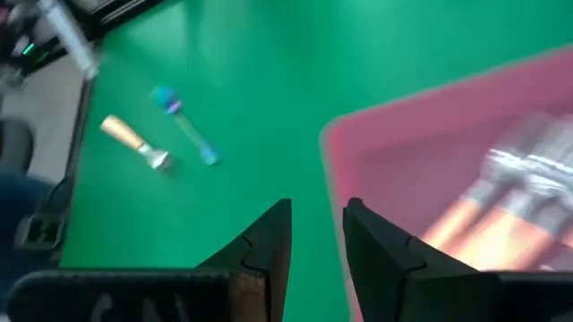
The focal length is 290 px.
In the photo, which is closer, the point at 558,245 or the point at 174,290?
the point at 174,290

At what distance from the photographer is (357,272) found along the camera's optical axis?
8.7 cm

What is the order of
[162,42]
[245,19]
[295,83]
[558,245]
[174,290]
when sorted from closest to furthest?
[174,290] < [558,245] < [295,83] < [245,19] < [162,42]

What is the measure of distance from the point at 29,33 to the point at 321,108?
2.605ft

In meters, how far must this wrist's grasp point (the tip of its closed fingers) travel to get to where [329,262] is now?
0.197

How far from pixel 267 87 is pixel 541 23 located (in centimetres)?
29.9

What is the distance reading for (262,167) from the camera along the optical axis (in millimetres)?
355

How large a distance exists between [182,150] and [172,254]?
0.471 ft

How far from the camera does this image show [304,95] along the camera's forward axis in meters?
0.365

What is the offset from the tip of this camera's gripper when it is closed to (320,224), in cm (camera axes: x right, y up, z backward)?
(1.9, -4.5, -19.5)

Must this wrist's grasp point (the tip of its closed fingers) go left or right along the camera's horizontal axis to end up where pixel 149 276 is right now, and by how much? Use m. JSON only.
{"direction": "left", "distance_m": 0.028}

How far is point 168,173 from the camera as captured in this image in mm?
415

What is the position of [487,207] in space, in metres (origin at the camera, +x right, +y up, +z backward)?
(0.165, -0.037, -0.244)

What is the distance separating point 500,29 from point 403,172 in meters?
0.178

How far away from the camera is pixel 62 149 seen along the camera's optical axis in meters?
0.548

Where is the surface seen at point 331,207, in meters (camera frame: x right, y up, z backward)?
(0.042, -0.047, -0.305)

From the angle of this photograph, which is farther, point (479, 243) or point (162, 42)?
point (162, 42)

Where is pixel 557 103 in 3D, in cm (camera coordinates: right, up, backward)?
(22.4, 5.1, -24.4)

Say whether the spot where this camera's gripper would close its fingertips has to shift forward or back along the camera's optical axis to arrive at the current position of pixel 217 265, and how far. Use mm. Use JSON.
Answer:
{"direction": "back", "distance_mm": 47}

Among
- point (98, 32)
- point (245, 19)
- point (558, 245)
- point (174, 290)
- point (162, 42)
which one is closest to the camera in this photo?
point (174, 290)

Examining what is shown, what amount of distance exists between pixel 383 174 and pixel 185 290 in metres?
0.277

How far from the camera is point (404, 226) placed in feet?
0.884

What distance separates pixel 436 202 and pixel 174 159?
340 millimetres

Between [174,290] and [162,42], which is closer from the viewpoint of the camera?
[174,290]

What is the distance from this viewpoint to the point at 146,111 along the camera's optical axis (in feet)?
1.582

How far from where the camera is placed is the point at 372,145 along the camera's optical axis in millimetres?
294

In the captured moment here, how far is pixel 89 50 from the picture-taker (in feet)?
1.995
